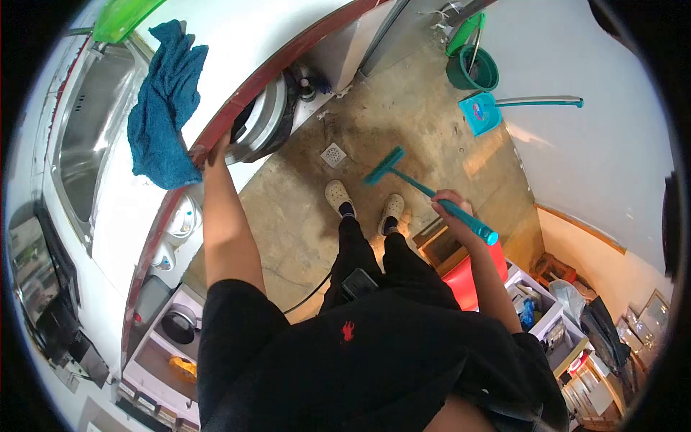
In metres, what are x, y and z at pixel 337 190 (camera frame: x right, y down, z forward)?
(-0.031, -0.197, 1.130)

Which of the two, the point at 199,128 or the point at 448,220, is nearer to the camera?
the point at 199,128

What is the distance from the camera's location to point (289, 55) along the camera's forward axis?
0.742ft

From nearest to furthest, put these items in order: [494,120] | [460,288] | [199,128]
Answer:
[199,128], [460,288], [494,120]

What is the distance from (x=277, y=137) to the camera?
663 millimetres

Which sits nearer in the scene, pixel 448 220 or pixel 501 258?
pixel 448 220

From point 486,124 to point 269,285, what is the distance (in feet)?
5.917

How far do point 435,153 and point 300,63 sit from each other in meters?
0.910

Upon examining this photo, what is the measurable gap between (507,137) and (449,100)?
1.917 feet

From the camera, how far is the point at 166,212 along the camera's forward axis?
0.287 m

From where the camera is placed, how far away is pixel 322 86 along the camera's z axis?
875 millimetres

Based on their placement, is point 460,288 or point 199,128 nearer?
point 199,128

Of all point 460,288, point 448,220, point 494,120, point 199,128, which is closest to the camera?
point 199,128

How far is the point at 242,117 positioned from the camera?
0.436 m

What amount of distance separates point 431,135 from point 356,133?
44.1 centimetres

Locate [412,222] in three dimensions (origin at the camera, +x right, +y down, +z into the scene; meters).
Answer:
(0.420, -0.037, 1.296)

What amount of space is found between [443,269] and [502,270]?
309 millimetres

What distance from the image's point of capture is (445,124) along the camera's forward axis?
1098 millimetres

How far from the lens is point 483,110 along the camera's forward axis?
3.472 feet

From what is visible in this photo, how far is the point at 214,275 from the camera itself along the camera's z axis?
24.9 centimetres

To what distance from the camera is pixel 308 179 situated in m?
1.136

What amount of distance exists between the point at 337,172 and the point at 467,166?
2.720 feet

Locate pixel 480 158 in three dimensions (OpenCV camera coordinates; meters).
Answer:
(0.917, -0.467, 1.206)
